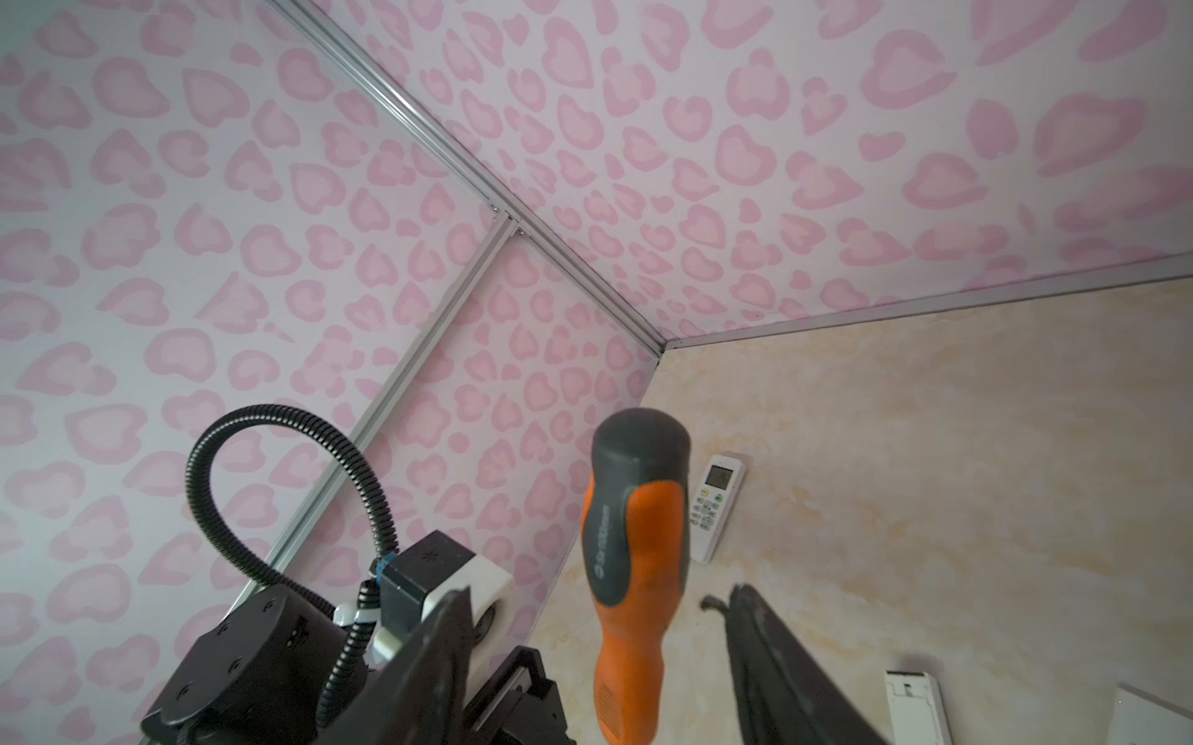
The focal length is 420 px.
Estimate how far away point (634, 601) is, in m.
0.103
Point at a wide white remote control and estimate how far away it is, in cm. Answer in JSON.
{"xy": [710, 503], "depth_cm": 54.2}
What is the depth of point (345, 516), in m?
0.644
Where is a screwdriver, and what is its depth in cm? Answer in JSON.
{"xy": [635, 500], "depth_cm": 9.6}
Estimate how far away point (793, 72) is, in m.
0.387
